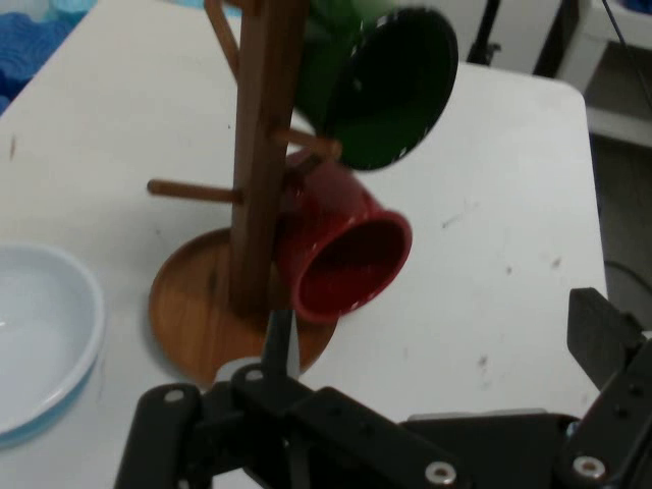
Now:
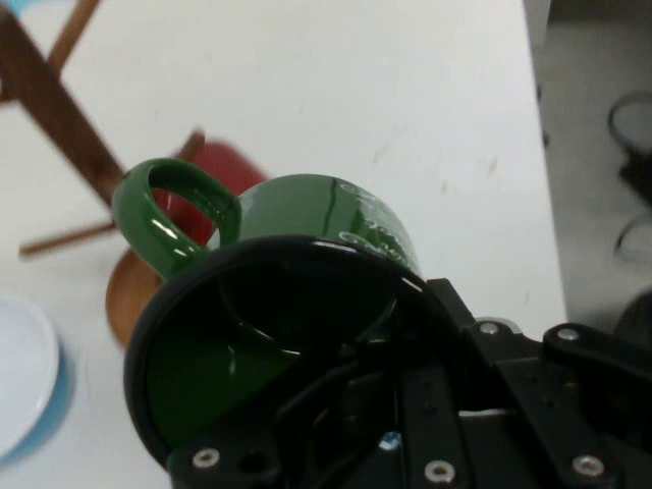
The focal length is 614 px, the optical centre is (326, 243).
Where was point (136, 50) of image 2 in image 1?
[214, 69]
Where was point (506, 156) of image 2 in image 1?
[569, 257]
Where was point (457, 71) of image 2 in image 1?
[525, 173]
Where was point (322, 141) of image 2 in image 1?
[392, 197]
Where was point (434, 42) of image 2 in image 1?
[504, 142]
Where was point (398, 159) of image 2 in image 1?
[465, 233]
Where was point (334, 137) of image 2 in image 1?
[404, 197]
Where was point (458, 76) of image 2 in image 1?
[525, 177]
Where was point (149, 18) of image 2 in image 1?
hidden
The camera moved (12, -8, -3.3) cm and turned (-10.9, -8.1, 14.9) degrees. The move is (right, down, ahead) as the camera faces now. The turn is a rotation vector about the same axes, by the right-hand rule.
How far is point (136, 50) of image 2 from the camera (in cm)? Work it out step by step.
In image 1: (214, 69)
Lens distortion: small
Corrected for the turn = (214, 69) rotated by (10.9, 8.1, -14.9) degrees = (238, -33)
Disparity in x = 238 − 136 = 102 px
Pixels from centre = 238 − 326 = -88 px
Depth = (focal length × move right − pixels from centre × move ahead) ÷ disparity = (614 × 12 − (-88) × (-3.3)) ÷ 102 = (7368 − 290.4) ÷ 102 = 7077.6 ÷ 102 = 69.4 cm
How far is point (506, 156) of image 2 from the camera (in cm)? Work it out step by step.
In image 1: (569, 257)
Lens distortion: small
Corrected for the turn = (569, 257) rotated by (10.9, 8.1, -14.9) degrees = (662, 55)
Disparity in x = 662 − 506 = 156 px
Pixels from centre = 662 − 326 = 336 px
Depth = (focal length × move right − pixels from centre × move ahead) ÷ disparity = (614 × 12 − 336 × (-3.3)) ÷ 156 = (7368 − (-1108.8)) ÷ 156 = 8476.8 ÷ 156 = 54.3 cm
